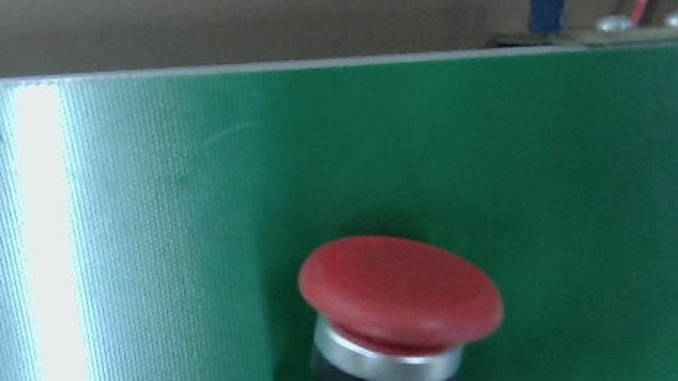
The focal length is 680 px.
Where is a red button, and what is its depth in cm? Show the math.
Position in the image: (401, 297)
Opposite edges: (303, 295), (499, 295)
Size in the image = 499 - 303 = 196 px
True size ≈ 3.9 cm
Depth = focal length * true size / size in the image = 680 * 3.9 / 196 = 13.5 cm
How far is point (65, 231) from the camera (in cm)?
15.2
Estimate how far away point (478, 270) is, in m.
0.140
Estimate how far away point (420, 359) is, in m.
0.131
